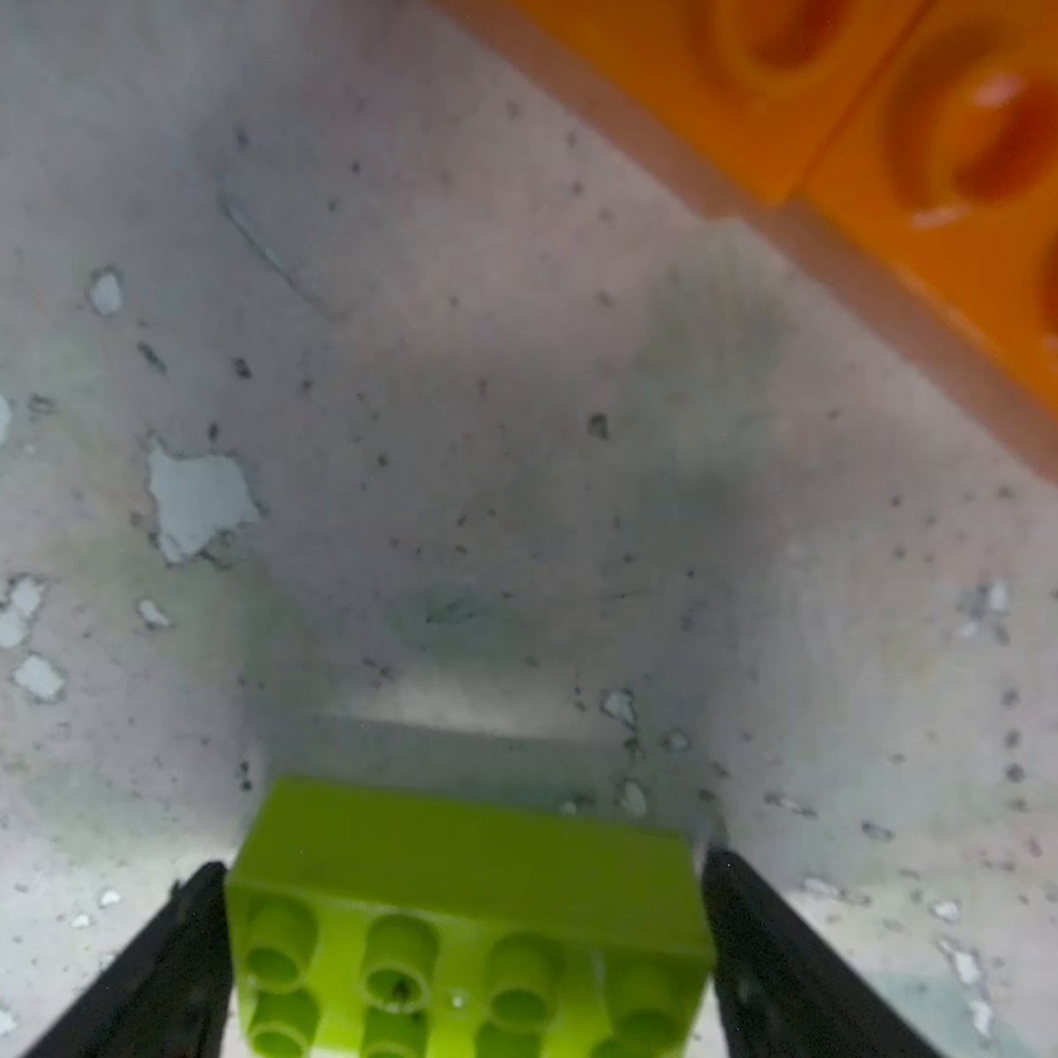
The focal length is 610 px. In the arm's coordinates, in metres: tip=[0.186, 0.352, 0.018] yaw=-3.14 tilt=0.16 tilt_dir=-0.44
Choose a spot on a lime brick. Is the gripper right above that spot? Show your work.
Lime brick: at (472, 912)
Where the gripper would land: (459, 880)
Offset right in the picture ≈ 0.003 m
Offset up in the picture ≈ 0.011 m (measured parallel to the ground, though from here the point appears below the landing spot)
Picture right, in the arm's axes = (cos(yaw), sin(yaw)) = (cos(-3.14), sin(-3.14)) = (-1.000, -0.002)
Picture up, in the arm's axes = (-sin(yaw), cos(yaw)) = (0.002, -1.000)
Move = offset right · picture right + offset up · picture up = 0.003 · (-1.000, -0.002) + 0.011 · (0.002, -1.000) = (-0.003, -0.011) m
Goal = tip + move = (0.186, 0.352) + (-0.003, -0.011) = (0.183, 0.341) m
Length of the move = √((-0.003)² + (-0.011)²) = 0.011 m
Lined up (within 0.02 m)? 0.011 < 0.02, so yes
